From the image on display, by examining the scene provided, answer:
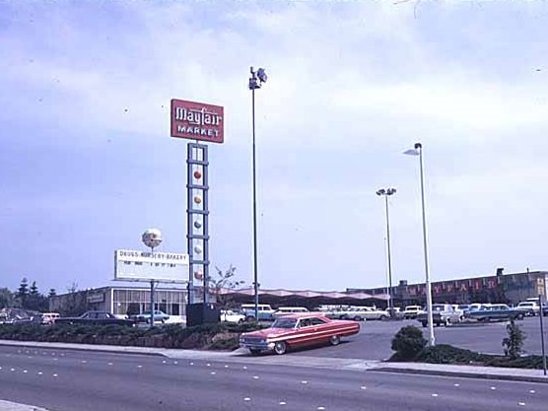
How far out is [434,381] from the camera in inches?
780

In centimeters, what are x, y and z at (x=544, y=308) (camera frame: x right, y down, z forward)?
(2327, 890, 6976)

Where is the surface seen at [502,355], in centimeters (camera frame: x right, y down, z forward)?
(718, 472, 2554)

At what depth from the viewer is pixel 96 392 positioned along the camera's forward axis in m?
17.3

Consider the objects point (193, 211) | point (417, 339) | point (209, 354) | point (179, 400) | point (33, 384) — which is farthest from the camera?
point (193, 211)

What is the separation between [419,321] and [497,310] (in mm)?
6101

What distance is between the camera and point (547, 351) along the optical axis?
2757 centimetres

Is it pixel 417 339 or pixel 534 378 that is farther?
pixel 417 339

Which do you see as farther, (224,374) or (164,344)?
(164,344)

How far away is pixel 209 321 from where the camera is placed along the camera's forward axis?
1573 inches

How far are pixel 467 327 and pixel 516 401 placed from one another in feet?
107

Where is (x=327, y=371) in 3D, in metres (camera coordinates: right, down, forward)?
(1.59, 4.90, 24.04)

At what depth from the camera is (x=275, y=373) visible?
2275cm

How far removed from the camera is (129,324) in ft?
159

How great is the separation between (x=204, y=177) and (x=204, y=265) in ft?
17.0

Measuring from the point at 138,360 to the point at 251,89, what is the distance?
16273 millimetres

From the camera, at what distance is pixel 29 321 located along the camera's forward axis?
65031 mm

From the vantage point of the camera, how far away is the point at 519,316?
62.3m

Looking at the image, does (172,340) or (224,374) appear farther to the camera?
(172,340)

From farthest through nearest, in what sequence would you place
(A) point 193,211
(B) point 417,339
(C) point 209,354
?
1. (A) point 193,211
2. (C) point 209,354
3. (B) point 417,339

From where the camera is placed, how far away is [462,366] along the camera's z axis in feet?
77.8

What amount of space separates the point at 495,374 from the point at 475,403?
21.8 ft

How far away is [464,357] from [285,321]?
966cm
